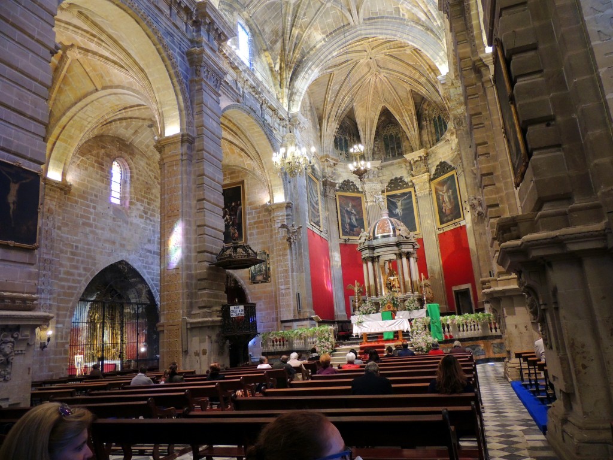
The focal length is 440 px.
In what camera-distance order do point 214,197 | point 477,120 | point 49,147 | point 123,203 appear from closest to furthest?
point 477,120 → point 214,197 → point 49,147 → point 123,203

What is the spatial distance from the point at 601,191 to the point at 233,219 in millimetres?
18290

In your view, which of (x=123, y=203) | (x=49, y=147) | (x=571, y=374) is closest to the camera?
(x=571, y=374)

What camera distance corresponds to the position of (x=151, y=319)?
1884 centimetres

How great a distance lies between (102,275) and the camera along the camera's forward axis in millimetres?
16859

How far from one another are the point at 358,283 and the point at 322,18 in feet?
43.6

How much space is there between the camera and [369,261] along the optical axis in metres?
20.7

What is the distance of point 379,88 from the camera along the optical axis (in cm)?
2567

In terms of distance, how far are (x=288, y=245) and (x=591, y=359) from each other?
51.5 feet

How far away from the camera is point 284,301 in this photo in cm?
1855

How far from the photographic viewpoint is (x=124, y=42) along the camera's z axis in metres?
11.3

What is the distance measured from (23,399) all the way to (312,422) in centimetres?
644

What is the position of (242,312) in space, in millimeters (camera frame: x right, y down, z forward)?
(-1637, 2094, 11180)

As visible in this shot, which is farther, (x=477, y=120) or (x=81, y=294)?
(x=81, y=294)

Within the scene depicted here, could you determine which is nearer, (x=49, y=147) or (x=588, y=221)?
(x=588, y=221)

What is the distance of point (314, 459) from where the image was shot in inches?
44.6

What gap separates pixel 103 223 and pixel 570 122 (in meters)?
16.6

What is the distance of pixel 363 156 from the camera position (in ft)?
87.2

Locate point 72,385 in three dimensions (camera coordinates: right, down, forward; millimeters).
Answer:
(-4466, 2960, 8375)

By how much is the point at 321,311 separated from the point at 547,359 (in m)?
16.5

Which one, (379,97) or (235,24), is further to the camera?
(379,97)

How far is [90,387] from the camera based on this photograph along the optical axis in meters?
7.91

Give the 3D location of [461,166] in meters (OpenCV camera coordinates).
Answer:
(7.74, -3.19, 21.98)
